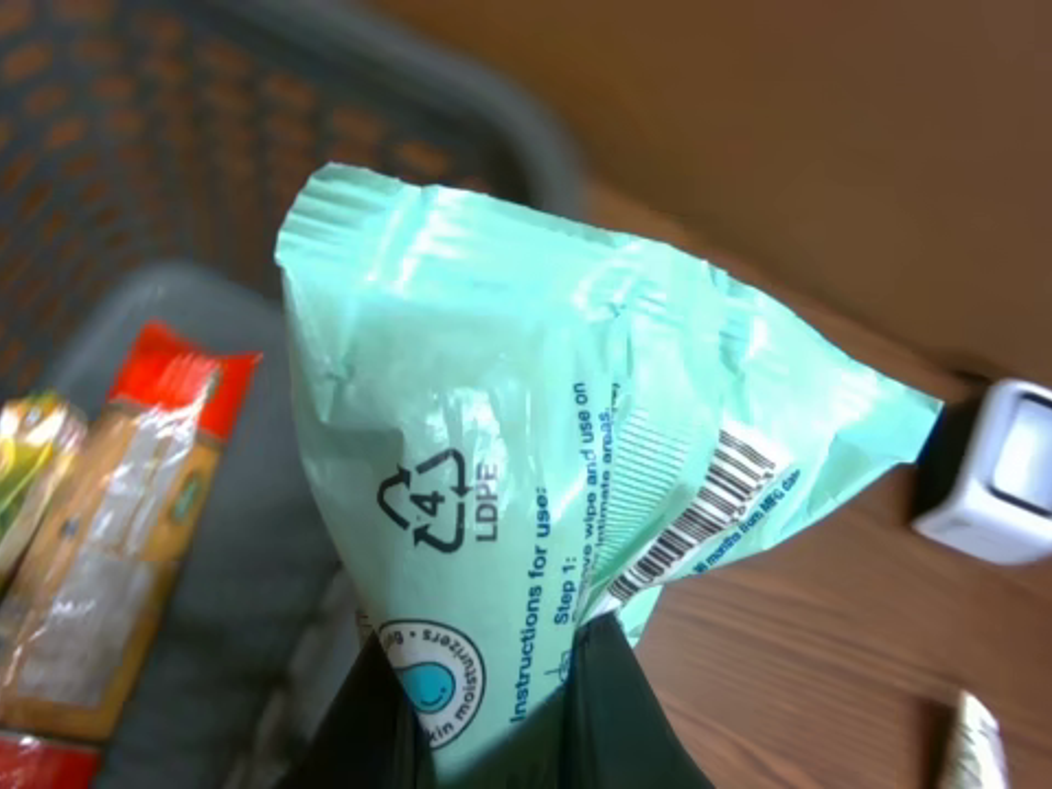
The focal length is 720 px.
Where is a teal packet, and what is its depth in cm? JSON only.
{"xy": [588, 424], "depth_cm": 7.4}
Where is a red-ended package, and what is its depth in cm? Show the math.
Location: (75, 621)
Edge pixels: (30, 544), (162, 604)
Apparent span = √((162 - 30)² + (604 - 544)²) = 145 px
True span ≈ 8.0 cm
Distance = focal length × true span / apparent span = 720 × 8.0 / 145 = 39.7 cm
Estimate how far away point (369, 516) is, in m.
0.070
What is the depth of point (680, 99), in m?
0.562
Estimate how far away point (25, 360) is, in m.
0.439
